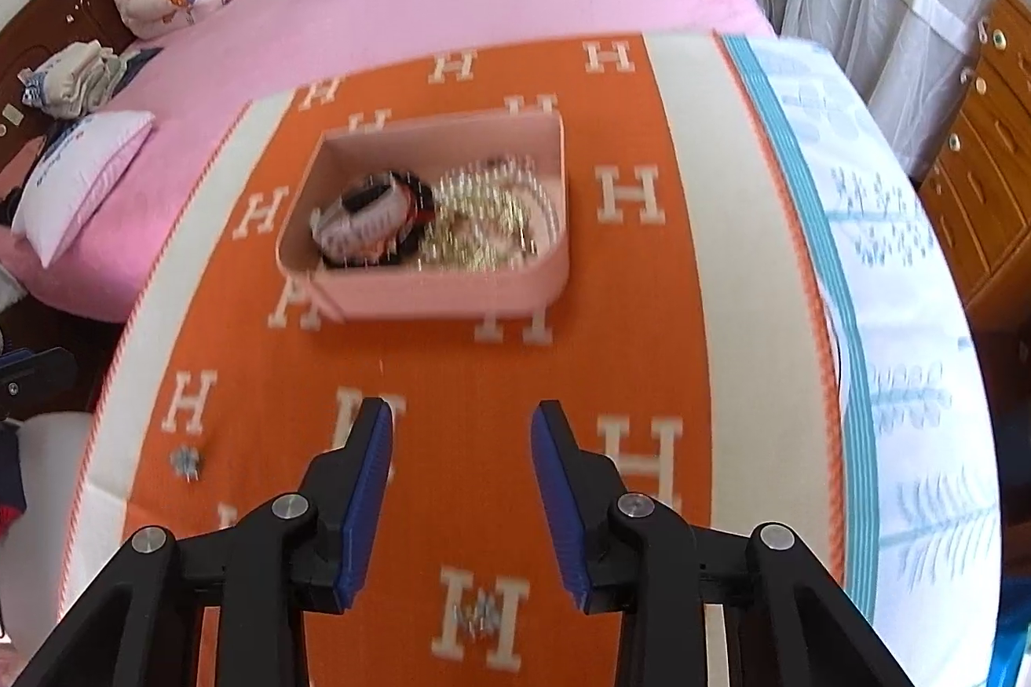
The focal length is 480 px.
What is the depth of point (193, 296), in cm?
42.8
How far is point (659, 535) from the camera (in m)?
0.07
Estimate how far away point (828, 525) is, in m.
0.20
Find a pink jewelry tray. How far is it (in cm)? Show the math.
Position in the image: (432, 146)
Opposite edges: (285, 222), (566, 212)
Size in pixels = √((566 - 285)² + (222 - 212)²) = 281 px
Physical size ≈ 22.0 cm
Distance = focal length × physical size / size in pixels = 480 × 22.0 / 281 = 37.6 cm
